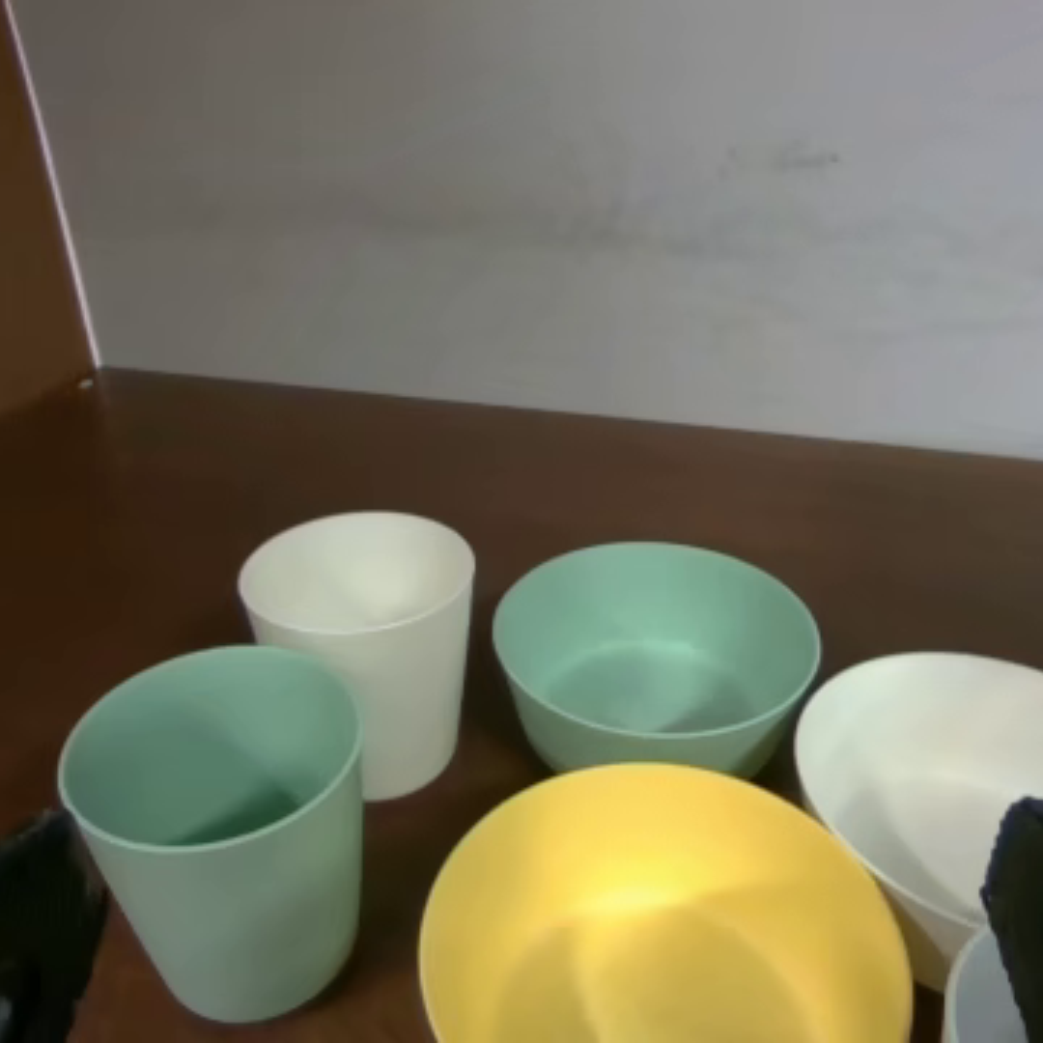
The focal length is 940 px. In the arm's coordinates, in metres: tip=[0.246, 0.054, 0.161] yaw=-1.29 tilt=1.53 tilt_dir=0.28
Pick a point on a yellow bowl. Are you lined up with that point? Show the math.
Yellow bowl: at (656, 914)
Spot straight below the gripper: below the picture
Offset right in the picture ≈ 0.031 m
Offset up in the picture ≈ 0.127 m
Picture right, in the arm's axes = (cos(yaw), sin(yaw)) = (cos(-1.29), sin(-1.29)) = (0.277, -0.961)
Picture up, in the arm's axes = (-sin(yaw), cos(yaw)) = (0.961, 0.277)
Move = offset right × picture right + offset up × picture up = 0.031 × (0.277, -0.961) + 0.127 × (0.961, 0.277) = (0.131, 0.005) m
Goal = tip + move = (0.246, 0.054) + (0.131, 0.005) = (0.377, 0.059) m
Length of the move = √(0.131² + 0.005²) = 0.131 m
Lined up (within 0.02 m)? 0.131 ≥ 0.02, so no
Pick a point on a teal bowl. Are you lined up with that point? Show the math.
Teal bowl: at (656, 641)
Spot straight below the gripper: below the picture
Offset right in the picture ≈ 0.044 m
Offset up in the picture ≈ 0.267 m
Picture right, in the arm's axes = (cos(yaw), sin(yaw)) = (cos(-1.29), sin(-1.29)) = (0.277, -0.961)
Picture up, in the arm's axes = (-sin(yaw), cos(yaw)) = (0.961, 0.277)
Move = offset right × picture right + offset up × picture up = 0.044 × (0.277, -0.961) + 0.267 × (0.961, 0.277) = (0.269, 0.032) m
Goal = tip + move = (0.246, 0.054) + (0.269, 0.032) = (0.515, 0.086) m
Length of the move = √(0.269² + 0.032²) = 0.271 m
Lined up (within 0.02 m)? 0.271 ≥ 0.02, so no
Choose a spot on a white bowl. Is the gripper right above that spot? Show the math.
White bowl: at (940, 734)
Spot straight below the gripper: below the picture
Offset right in the picture ≈ 0.141 m
Offset up in the picture ≈ 0.196 m
Picture right, in the arm's axes = (cos(yaw), sin(yaw)) = (cos(-1.29), sin(-1.29)) = (0.277, -0.961)
Picture up, in the arm's axes = (-sin(yaw), cos(yaw)) = (0.961, 0.277)
Move = offset right × picture right + offset up × picture up = 0.141 × (0.277, -0.961) + 0.196 × (0.961, 0.277) = (0.227, -0.081) m
Goal = tip + move = (0.246, 0.054) + (0.227, -0.081) = (0.473, -0.027) m
Length of the move = √(0.227² + (-0.081)²) = 0.241 m
Lined up (within 0.02 m)? 0.241 ≥ 0.02, so no
